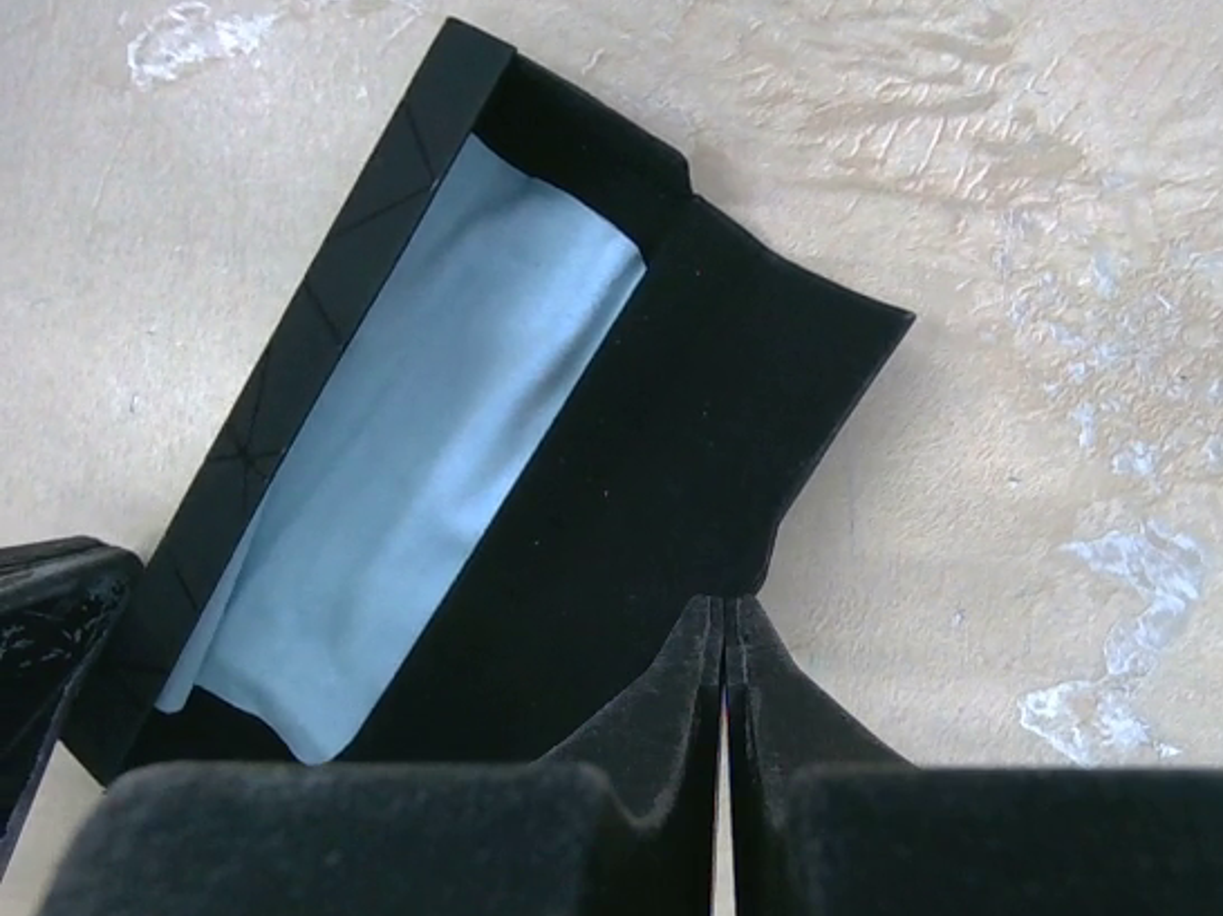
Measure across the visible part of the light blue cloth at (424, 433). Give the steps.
Actual span ≈ 13.3 cm
Opposite edges: (260, 718), (563, 193)
Span in the image = √((563 - 260)² + (718 - 193)²) = 606 px
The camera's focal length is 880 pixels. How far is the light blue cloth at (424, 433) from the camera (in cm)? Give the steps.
Depth = focal length × actual span / span in the image = 880 × 13.3 / 606 = 19.3 cm
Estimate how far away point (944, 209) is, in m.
0.186
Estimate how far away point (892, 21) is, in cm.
18.1
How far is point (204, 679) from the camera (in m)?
0.192
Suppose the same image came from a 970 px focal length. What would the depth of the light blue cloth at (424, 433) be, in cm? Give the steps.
Depth = focal length × actual span / span in the image = 970 × 13.3 / 606 = 21.3 cm
